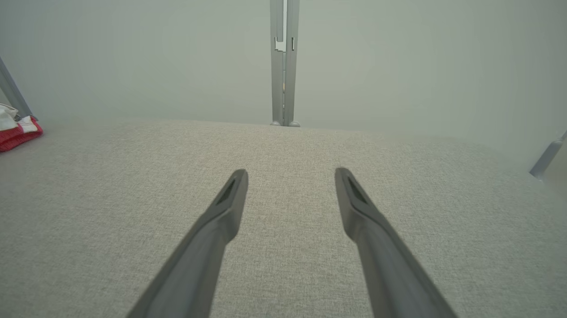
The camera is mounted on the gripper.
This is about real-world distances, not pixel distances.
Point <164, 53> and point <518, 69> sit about 42.1 inches from each other.
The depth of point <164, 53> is 26.7 inches.
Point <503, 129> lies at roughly 28.4 inches from the camera.
